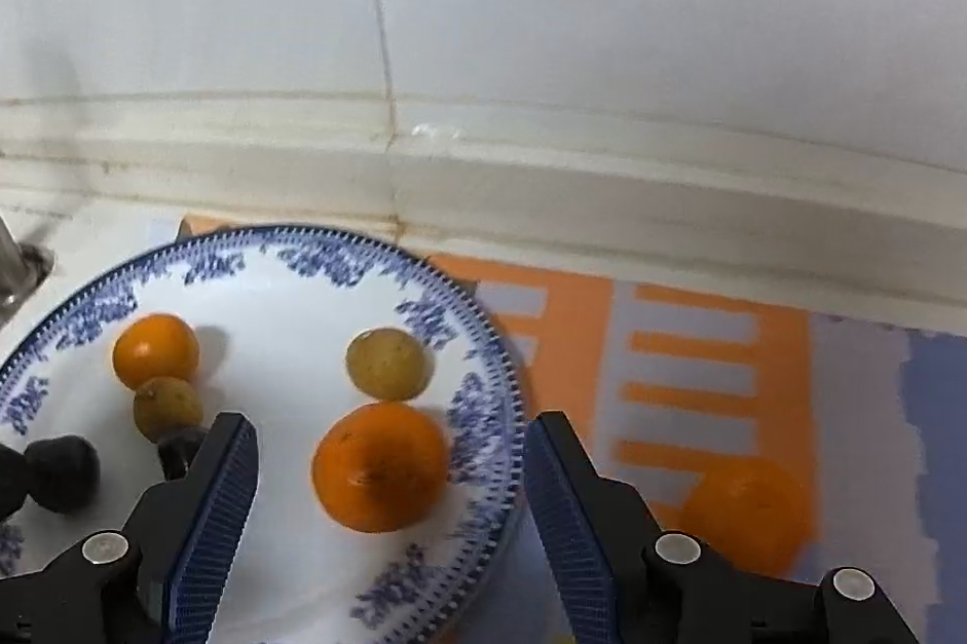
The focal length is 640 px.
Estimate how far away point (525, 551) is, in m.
0.174
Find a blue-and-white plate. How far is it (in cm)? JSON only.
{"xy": [326, 608], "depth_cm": 16.0}
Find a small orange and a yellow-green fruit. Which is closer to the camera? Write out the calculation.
Small orange: pixel (382, 459), depth ≈ 16.9 cm
Yellow-green fruit: pixel (388, 363), depth ≈ 21.0 cm
Comparison: 16.9 < 21.0
Closer to the camera: small orange
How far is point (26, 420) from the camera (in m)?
0.222
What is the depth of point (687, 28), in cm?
21.1
